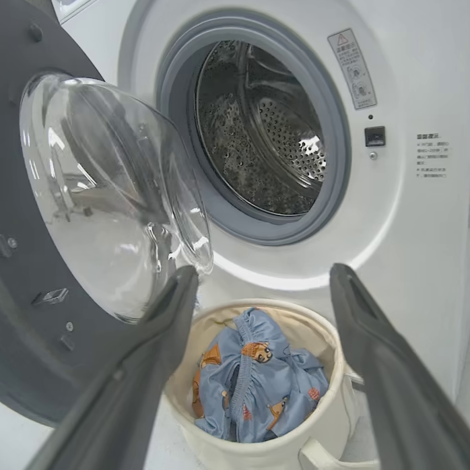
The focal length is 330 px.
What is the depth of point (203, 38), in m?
0.443
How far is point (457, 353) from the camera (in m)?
0.442
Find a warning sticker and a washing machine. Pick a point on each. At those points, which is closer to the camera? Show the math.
Warning sticker: at (351, 66), depth ~ 35.8 cm
Washing machine: at (428, 73), depth ~ 30.9 cm
Compare the depths: 30.9 < 35.8
Closer: washing machine
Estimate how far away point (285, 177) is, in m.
0.868
